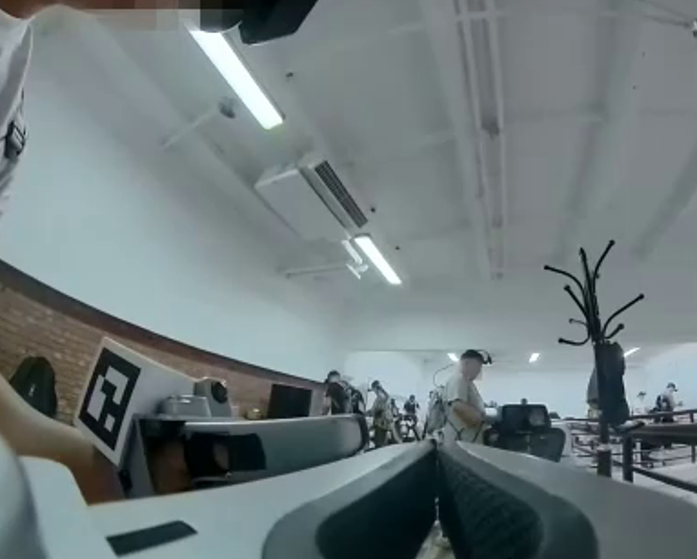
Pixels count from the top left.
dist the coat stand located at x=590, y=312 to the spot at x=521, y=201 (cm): 297.7
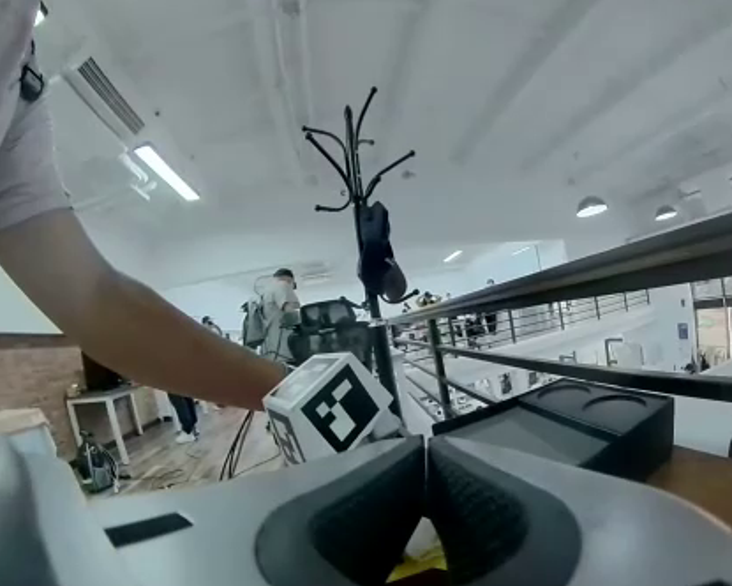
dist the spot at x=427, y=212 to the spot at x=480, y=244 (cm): 138.4
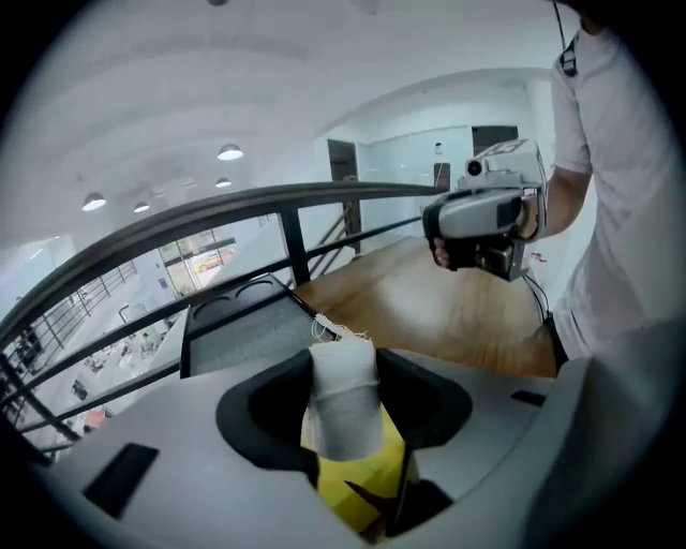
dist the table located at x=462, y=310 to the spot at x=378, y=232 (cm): 57.8
